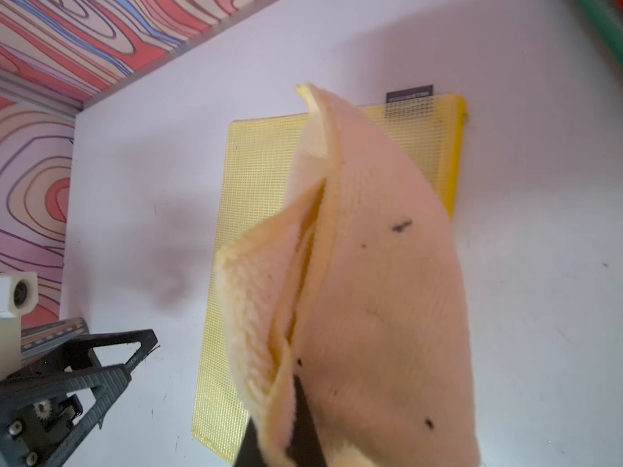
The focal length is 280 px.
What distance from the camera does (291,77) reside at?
0.30 metres

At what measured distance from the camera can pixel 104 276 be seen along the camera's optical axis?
1.463 ft

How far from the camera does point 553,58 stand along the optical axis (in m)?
0.20

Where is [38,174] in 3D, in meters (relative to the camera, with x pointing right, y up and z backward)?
(-0.530, 0.106, -0.501)

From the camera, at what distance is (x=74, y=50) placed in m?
0.41

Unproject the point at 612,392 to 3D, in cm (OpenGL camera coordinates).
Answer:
(17.2, -8.5, -17.4)

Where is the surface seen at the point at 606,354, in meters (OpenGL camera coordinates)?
(0.171, -0.066, -0.176)

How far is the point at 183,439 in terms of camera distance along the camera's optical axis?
327mm

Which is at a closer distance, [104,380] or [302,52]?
[104,380]

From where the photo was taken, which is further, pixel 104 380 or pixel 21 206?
pixel 21 206

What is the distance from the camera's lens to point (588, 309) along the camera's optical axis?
0.591ft

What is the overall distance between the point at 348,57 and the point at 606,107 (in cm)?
19.1

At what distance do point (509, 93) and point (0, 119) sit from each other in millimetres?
750

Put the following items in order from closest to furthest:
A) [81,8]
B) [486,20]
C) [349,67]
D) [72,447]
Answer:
1. [72,447]
2. [486,20]
3. [349,67]
4. [81,8]

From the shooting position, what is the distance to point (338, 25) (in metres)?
0.28

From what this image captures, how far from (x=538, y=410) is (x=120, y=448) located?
1.644 ft

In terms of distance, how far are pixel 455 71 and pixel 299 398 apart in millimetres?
250

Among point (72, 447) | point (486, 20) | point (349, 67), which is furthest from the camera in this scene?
point (349, 67)

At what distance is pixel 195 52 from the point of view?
386 mm

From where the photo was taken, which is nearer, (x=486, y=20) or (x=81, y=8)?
(x=486, y=20)

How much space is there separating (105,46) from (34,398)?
458 mm

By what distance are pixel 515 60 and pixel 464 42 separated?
39 millimetres

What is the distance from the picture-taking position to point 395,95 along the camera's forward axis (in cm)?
24.8
